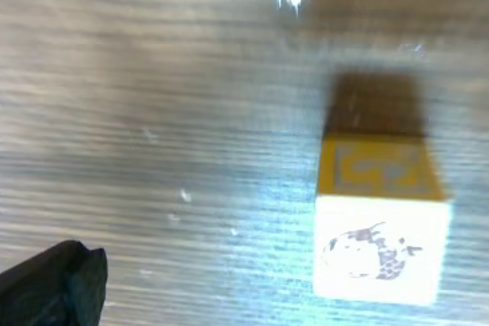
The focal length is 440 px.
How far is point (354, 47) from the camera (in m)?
0.12
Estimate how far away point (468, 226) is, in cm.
13.5
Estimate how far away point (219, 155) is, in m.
0.13
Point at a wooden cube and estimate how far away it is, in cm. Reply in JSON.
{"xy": [382, 199], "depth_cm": 10.0}
